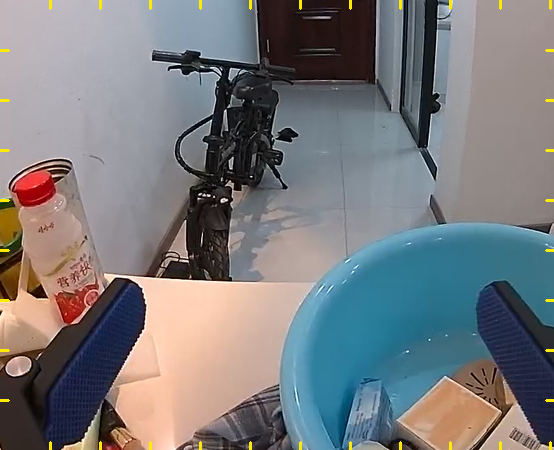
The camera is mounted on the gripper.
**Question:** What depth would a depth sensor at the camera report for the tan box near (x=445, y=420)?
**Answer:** 0.239 meters

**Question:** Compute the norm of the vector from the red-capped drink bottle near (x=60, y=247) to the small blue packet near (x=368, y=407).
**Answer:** 0.293 meters

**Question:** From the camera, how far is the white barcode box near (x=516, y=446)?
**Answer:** 0.199 meters

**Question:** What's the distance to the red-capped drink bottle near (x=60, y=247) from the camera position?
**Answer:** 0.326 meters

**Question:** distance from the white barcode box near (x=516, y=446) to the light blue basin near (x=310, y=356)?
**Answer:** 0.158 meters

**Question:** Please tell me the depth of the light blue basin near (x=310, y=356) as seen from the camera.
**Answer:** 0.246 meters

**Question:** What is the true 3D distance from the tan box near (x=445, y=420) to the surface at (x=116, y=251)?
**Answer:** 1.240 meters

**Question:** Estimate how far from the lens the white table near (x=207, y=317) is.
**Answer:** 0.432 meters

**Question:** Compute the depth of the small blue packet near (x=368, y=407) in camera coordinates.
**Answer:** 0.266 meters

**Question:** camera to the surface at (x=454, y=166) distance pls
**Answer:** 1.504 meters

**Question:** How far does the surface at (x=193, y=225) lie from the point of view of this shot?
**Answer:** 1.327 meters

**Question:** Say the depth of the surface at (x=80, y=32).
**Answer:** 0.948 meters

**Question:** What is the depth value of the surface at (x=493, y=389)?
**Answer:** 0.289 meters

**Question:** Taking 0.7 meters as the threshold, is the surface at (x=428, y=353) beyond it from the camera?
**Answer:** Nope

